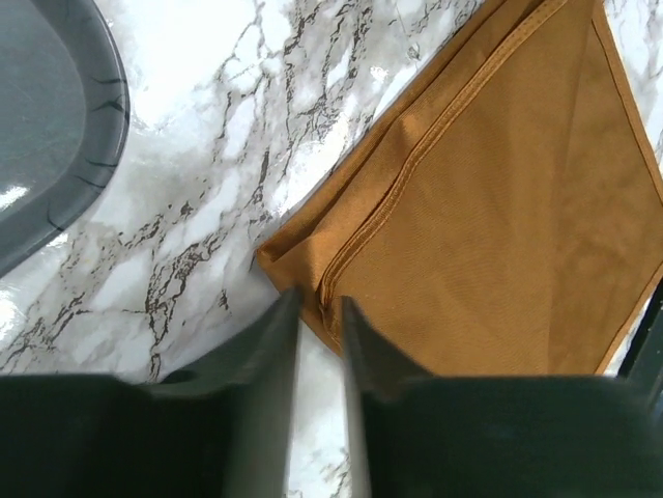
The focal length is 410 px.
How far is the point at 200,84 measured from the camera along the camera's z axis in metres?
0.14

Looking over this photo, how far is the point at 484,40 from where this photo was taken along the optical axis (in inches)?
7.43

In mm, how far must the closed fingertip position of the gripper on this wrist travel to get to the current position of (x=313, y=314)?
19

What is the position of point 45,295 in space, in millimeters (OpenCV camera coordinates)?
(-90, 13, 125)

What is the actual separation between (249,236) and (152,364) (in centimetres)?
5.7

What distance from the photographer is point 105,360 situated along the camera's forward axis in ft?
0.45

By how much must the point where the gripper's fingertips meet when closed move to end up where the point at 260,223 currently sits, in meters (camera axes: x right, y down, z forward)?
(-0.022, -0.030, 0.006)

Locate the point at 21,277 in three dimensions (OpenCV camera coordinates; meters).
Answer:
(-0.095, 0.007, 0.122)

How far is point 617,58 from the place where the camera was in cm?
24.1

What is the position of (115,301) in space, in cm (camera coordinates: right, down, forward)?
(-7.3, 1.6, 13.5)

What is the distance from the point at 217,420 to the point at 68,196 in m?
0.10

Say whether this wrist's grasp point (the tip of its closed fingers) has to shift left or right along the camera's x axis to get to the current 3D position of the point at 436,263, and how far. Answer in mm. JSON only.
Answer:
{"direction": "right", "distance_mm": 56}

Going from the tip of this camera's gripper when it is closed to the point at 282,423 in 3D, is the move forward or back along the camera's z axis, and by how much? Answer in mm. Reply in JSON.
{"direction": "back", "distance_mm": 52}

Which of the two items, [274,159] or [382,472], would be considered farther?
[274,159]

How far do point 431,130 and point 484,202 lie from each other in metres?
0.05

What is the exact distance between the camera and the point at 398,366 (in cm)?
8.2

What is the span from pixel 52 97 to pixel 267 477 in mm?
118

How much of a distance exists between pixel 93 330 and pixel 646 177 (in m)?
0.34

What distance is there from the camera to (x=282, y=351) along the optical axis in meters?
0.10

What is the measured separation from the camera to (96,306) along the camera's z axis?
0.434 feet

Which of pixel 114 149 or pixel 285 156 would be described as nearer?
pixel 114 149

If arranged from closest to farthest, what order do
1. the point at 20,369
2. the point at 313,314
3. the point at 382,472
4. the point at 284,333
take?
the point at 382,472 < the point at 284,333 < the point at 20,369 < the point at 313,314

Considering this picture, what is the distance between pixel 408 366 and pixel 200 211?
0.10 metres

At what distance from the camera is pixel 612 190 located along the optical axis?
25.9 cm

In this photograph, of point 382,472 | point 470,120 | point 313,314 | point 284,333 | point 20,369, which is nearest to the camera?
point 382,472

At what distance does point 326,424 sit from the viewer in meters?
0.18

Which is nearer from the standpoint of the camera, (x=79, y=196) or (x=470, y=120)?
(x=79, y=196)
